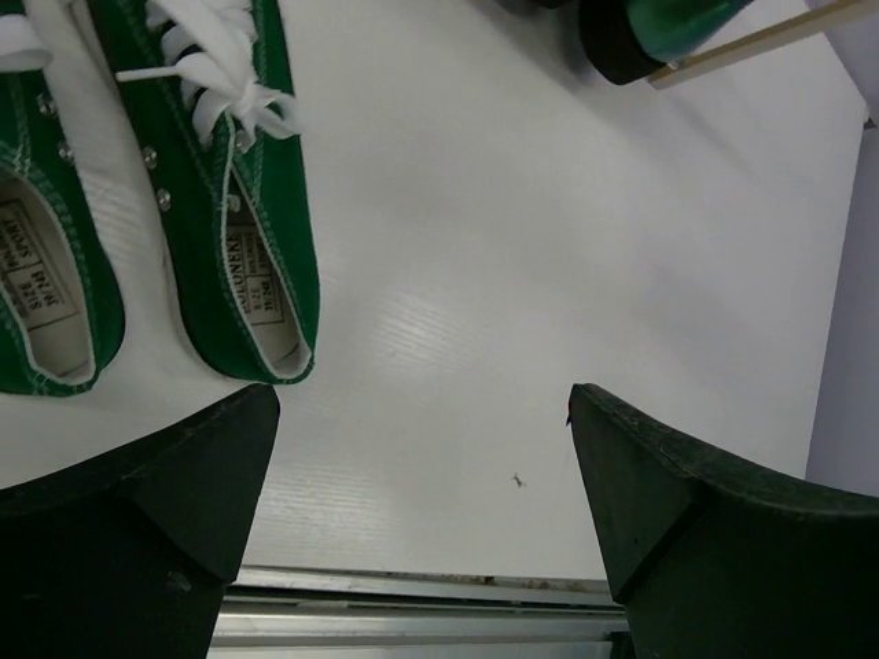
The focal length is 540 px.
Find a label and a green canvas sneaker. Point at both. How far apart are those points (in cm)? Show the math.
Label: at (257, 288), depth ≈ 26.7 cm
Green canvas sneaker: at (199, 69), depth ≈ 17.2 cm
Difference across the image ≈ 6.4 cm
Depth difference = 26.7 - 17.2 = 9.5 cm
Straight-line distance = sqrt(difference across the image^2 + depth difference^2) = sqrt(6.4^2 + 9.5^2) = 11.5 cm
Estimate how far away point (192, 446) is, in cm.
10.2
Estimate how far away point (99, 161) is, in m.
0.240
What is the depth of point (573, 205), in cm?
42.2
